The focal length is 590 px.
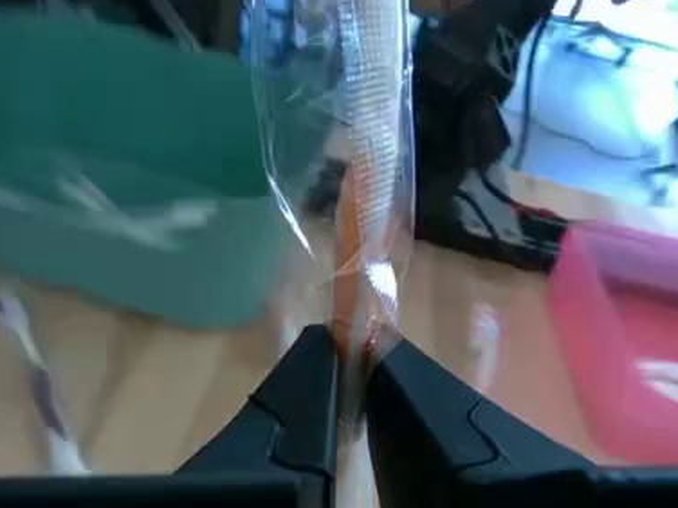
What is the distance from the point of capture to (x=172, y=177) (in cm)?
49.2

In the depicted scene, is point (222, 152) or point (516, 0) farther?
point (222, 152)

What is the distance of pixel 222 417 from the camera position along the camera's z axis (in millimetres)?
336

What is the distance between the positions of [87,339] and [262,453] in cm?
33.4

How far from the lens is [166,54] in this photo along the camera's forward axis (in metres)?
0.439

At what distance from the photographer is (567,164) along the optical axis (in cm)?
296.1

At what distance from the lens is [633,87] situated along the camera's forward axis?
366.9cm

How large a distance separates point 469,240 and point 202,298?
0.258m

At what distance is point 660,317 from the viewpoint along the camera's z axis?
50.4 cm

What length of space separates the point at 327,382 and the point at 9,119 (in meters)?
0.478

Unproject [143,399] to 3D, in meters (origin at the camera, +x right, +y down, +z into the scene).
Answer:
(-0.113, 0.084, 0.333)

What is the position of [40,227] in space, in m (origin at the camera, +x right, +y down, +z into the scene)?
(-0.174, -0.015, 0.332)

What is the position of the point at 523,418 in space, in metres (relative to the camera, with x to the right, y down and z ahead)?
(0.119, 0.107, 0.387)

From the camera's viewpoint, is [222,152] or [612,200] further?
[612,200]

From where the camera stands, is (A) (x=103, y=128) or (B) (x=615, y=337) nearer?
(B) (x=615, y=337)

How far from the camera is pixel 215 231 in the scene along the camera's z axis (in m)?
0.313

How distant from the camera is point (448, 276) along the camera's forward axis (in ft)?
1.620

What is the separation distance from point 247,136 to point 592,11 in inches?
152.50

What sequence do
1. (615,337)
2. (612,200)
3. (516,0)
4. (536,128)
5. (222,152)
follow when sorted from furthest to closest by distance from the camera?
(536,128) → (612,200) → (222,152) → (516,0) → (615,337)

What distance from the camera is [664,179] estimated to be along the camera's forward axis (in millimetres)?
2943

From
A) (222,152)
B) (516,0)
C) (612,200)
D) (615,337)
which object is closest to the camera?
(615,337)

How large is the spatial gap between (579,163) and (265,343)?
2.949m

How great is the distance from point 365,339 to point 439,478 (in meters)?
0.032
